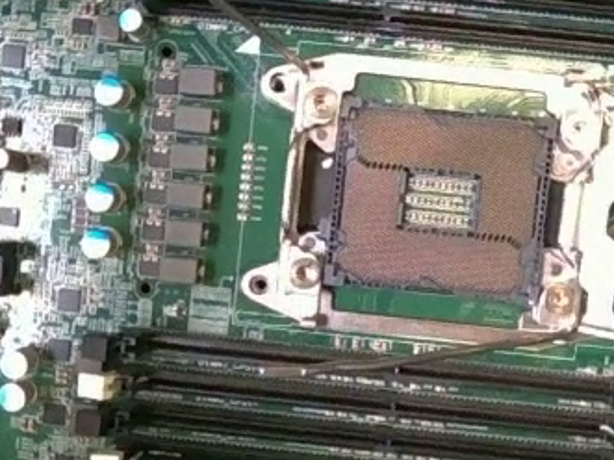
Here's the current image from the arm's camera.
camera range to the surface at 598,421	7.6 inches
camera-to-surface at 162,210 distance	8.2 inches
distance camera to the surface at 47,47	8.3 inches
